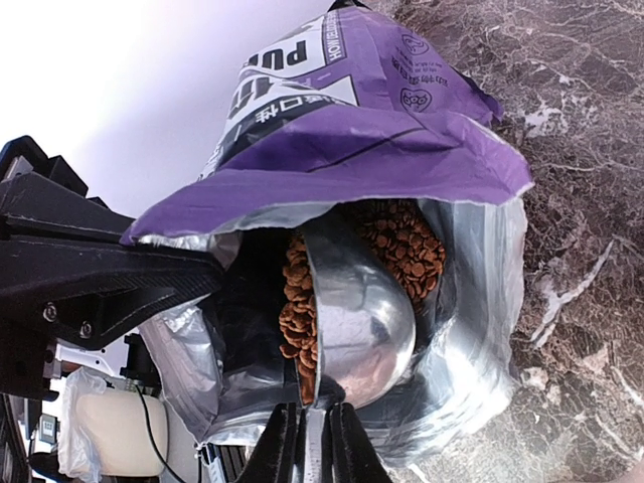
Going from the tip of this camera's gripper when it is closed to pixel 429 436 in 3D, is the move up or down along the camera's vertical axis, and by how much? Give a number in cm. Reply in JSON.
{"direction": "down", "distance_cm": 2.3}

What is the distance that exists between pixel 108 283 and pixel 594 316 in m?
0.210

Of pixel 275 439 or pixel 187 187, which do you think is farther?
pixel 187 187

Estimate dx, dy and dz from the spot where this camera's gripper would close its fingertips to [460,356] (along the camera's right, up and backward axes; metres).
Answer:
(0.048, 0.014, -0.008)

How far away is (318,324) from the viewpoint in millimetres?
89

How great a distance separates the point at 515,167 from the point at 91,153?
1.970ft

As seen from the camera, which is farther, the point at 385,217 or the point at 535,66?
the point at 535,66

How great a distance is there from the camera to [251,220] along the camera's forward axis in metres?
0.086

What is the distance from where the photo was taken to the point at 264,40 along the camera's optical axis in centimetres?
49.4

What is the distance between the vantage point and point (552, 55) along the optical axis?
17.7 centimetres

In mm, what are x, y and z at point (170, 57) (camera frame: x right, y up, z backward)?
(-223, 289, -458)

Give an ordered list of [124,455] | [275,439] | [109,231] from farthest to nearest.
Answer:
[124,455] → [109,231] → [275,439]

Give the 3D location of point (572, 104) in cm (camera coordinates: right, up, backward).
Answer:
(16.4, 8.7, -16.3)

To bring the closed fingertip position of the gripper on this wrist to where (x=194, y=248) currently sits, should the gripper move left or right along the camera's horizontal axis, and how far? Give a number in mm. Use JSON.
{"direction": "left", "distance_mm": 35}

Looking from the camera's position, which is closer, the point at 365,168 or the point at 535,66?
the point at 365,168

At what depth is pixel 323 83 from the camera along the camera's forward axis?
0.149 m

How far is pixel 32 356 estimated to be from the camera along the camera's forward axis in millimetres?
98

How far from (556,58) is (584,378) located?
0.204m

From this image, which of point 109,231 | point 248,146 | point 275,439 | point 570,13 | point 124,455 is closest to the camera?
point 275,439

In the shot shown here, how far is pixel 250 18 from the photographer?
46.8cm

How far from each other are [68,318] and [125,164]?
19.73 inches

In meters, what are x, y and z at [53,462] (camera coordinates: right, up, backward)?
(-2.039, -1.734, -1.791)

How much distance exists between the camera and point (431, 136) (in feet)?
0.304

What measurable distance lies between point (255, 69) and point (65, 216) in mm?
128

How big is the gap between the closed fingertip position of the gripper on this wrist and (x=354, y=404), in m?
0.013

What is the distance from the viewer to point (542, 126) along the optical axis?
0.181 m

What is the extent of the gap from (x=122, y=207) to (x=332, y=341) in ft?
1.931
